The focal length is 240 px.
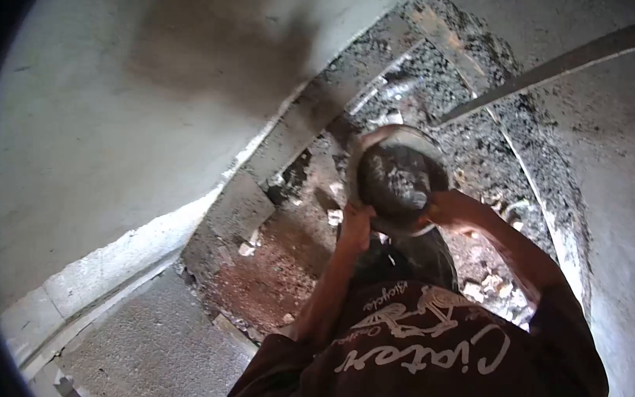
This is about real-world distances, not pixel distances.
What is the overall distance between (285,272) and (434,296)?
1526mm

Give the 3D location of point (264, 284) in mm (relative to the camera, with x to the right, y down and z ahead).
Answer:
(-432, 671, 1781)

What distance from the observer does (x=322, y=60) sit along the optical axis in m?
1.02

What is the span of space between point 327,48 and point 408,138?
0.66 meters

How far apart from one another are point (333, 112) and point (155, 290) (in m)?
2.44

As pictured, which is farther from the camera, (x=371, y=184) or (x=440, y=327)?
(x=371, y=184)

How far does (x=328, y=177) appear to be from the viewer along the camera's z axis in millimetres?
1425

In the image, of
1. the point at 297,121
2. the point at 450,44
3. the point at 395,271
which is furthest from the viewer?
the point at 297,121

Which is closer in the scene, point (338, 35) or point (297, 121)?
point (338, 35)

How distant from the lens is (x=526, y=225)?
3.245 feet

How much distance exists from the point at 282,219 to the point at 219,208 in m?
0.60

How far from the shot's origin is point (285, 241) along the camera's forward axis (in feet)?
5.48

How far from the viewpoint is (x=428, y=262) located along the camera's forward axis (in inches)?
21.81

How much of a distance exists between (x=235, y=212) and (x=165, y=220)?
0.57m

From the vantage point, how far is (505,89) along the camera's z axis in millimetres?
476

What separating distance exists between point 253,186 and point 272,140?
1.186ft

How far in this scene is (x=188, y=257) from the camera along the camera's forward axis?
2261mm

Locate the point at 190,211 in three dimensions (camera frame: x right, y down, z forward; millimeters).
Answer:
(-901, 89, 1520)

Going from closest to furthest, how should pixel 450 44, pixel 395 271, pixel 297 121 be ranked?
pixel 395 271
pixel 450 44
pixel 297 121

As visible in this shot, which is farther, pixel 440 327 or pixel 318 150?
pixel 318 150

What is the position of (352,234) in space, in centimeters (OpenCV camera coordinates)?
(6.6, 6.8, 45.0)

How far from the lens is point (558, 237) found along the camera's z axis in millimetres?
860

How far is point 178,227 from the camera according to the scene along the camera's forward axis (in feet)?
5.09
